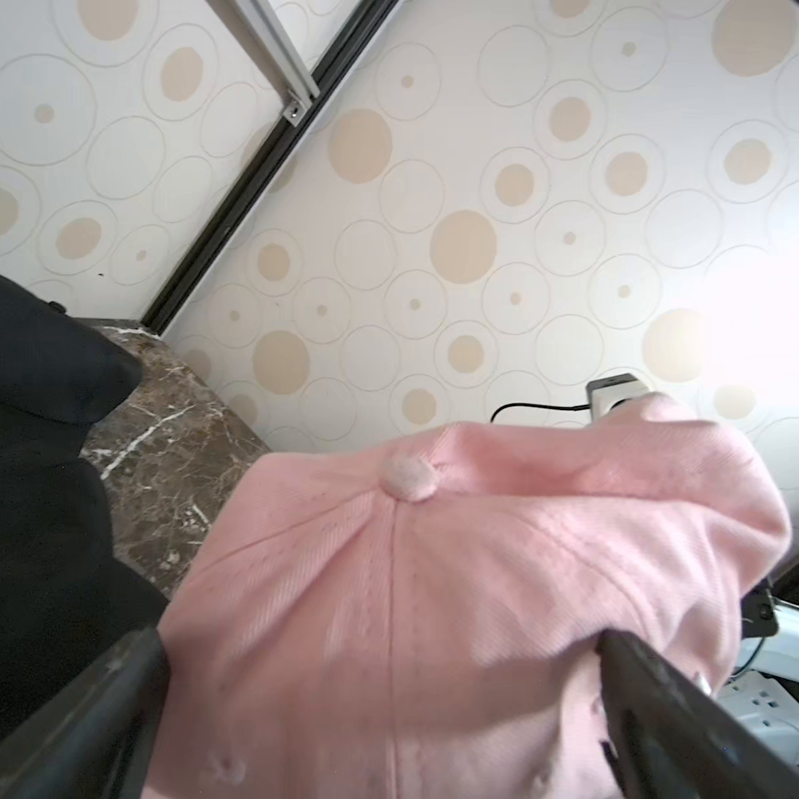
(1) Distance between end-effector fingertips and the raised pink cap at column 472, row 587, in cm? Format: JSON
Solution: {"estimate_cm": 2.5}
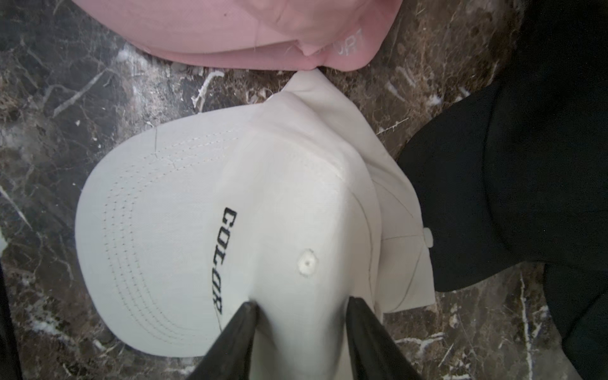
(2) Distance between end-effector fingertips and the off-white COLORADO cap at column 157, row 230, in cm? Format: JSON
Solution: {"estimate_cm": 12.1}
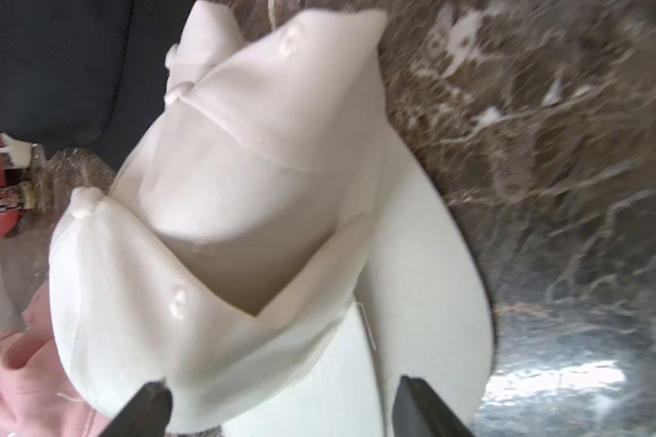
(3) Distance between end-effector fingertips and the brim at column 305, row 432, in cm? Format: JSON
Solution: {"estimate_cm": 16.4}
